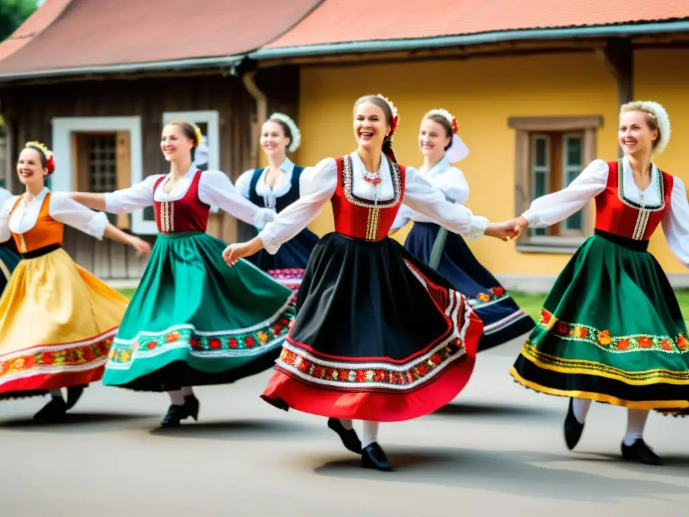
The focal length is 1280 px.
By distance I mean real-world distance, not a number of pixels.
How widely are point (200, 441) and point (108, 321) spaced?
1.25 metres

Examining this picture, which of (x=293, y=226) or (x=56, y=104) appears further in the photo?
(x=56, y=104)

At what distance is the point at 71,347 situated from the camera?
23.5 feet

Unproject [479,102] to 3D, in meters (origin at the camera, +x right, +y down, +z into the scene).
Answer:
(1.62, -1.87, 15.38)

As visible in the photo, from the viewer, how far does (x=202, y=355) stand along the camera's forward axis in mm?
6770

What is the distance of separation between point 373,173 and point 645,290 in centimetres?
140

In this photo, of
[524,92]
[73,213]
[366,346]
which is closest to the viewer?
[366,346]

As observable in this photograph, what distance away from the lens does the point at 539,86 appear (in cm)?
1503

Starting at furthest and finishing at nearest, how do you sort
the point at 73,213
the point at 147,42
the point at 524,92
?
1. the point at 147,42
2. the point at 524,92
3. the point at 73,213

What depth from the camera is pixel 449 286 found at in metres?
6.23

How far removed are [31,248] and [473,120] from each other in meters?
8.85

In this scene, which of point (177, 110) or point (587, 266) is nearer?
point (587, 266)

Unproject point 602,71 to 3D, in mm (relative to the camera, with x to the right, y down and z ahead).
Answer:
(2949, -2141, 14656)

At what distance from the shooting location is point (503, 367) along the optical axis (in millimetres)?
9625

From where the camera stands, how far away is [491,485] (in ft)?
17.8

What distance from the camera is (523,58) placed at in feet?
49.5

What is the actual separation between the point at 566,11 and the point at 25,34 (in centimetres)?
961

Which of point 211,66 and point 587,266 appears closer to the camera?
point 587,266

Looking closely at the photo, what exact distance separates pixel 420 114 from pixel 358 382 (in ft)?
34.0

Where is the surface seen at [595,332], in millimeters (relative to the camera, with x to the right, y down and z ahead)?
(1164, 345, 5957)

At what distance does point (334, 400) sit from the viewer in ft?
18.5

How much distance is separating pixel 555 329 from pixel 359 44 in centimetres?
949

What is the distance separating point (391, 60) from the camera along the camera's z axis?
16031 millimetres
